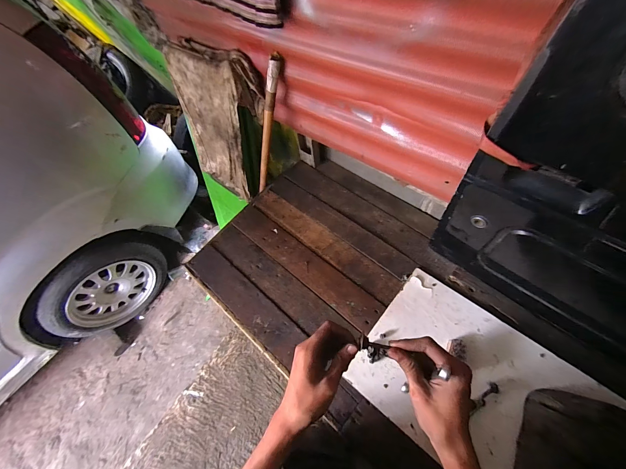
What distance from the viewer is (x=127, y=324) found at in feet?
5.032

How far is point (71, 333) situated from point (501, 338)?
172.9 cm

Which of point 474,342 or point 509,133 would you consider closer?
point 509,133

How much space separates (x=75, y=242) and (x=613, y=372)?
1725mm

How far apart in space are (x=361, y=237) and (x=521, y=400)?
0.536 m

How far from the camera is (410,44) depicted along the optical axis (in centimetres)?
51.1

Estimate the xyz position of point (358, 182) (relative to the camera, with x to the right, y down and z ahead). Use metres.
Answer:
(0.160, -0.183, 0.976)

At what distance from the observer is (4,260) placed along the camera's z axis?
38.70 inches

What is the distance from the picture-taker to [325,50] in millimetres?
635

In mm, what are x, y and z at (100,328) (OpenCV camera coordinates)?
(-1095, 484, 1421)

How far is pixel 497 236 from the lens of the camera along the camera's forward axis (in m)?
0.607

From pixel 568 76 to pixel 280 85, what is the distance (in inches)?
25.41

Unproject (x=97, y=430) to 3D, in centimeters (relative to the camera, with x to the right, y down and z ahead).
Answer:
(-101.4, 92.5, 129.8)

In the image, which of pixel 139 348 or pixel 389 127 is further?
pixel 139 348

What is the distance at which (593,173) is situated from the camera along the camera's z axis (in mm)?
404

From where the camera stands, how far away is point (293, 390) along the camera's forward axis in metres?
0.330

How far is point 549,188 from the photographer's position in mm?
455

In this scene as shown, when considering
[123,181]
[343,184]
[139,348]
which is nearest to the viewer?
[343,184]

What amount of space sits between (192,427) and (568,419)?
1.298 meters

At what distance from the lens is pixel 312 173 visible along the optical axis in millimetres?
1027

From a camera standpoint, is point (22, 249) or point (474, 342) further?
point (22, 249)

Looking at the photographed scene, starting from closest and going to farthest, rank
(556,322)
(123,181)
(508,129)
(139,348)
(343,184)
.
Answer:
(508,129) → (556,322) → (343,184) → (123,181) → (139,348)

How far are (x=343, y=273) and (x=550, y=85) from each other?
1.954 ft
